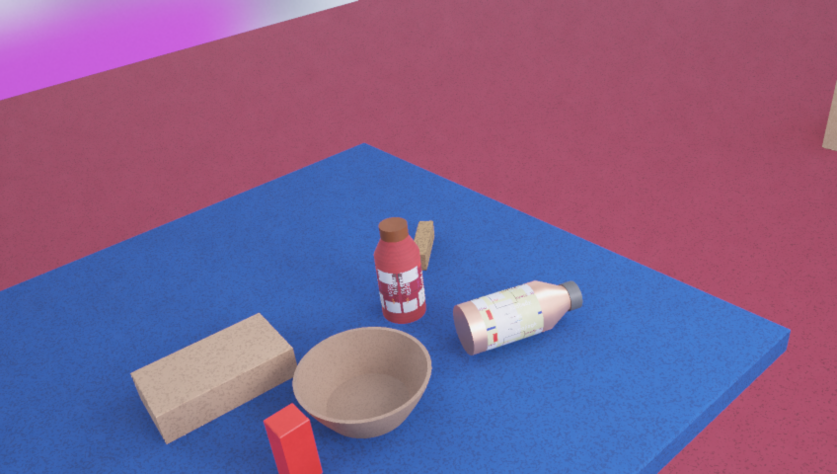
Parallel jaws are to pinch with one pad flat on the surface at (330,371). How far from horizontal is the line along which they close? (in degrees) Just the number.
30

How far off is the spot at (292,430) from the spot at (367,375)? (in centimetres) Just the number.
14.6

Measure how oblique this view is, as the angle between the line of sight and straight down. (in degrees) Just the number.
59

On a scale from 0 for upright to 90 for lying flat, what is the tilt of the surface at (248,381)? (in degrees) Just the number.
0

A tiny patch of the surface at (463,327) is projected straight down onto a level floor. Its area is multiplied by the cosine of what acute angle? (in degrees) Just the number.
90

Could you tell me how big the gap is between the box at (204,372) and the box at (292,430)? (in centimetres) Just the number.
9.9

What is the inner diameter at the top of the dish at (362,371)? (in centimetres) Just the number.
12.1

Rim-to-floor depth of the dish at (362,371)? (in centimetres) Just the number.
4.0

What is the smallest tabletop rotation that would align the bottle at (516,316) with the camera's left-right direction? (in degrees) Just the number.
21

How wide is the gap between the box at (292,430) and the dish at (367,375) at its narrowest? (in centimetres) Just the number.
1.3

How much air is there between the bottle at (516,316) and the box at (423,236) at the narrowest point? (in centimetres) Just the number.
12.8

